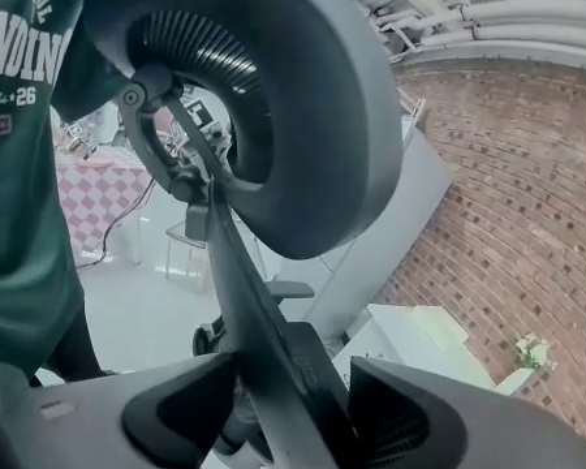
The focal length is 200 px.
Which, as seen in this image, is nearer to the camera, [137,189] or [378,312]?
[378,312]

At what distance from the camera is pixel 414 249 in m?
1.237

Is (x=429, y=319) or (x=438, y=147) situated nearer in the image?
(x=429, y=319)

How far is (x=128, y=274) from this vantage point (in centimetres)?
125.9

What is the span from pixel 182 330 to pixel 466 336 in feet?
5.592

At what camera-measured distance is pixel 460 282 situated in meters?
0.911

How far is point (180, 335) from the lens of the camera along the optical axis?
104.3 cm

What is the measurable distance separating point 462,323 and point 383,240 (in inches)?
26.12

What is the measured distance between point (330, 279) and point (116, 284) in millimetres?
1529

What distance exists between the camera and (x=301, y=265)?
54.45 inches

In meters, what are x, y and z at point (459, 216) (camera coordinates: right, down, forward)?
(1.006, -0.137, 1.009)

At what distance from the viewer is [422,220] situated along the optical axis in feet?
3.710

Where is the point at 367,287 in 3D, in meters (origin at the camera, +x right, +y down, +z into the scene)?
(0.527, 0.359, 1.296)

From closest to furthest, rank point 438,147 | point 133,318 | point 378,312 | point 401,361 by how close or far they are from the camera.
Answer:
point 401,361, point 378,312, point 133,318, point 438,147

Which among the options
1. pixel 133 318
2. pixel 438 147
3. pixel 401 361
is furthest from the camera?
pixel 438 147

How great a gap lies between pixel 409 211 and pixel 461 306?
2.032 feet

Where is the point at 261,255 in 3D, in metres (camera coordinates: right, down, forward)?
(-0.356, 0.235, 2.169)

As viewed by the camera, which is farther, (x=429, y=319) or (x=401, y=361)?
(x=429, y=319)

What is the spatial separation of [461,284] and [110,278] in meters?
2.370

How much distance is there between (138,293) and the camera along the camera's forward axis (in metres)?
1.163

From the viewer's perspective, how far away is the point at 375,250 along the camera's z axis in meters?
1.111

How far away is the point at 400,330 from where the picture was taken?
0.717 metres

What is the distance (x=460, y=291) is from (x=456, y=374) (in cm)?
50.1
